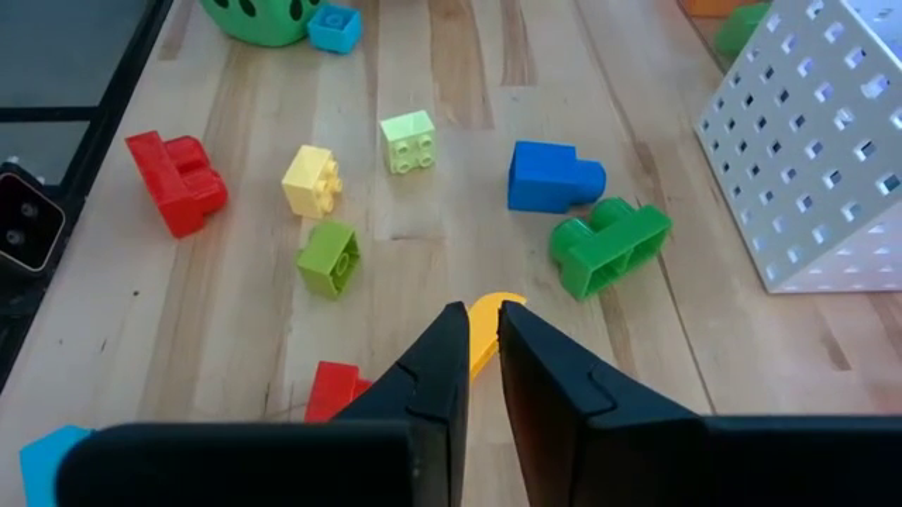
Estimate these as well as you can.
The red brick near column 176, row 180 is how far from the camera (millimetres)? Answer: 266
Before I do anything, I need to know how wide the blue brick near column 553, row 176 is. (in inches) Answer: 1.7
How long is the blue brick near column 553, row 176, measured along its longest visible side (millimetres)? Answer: 61
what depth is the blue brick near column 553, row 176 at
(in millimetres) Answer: 277
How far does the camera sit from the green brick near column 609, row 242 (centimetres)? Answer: 25.2
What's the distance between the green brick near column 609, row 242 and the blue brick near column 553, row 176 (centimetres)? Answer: 5.4
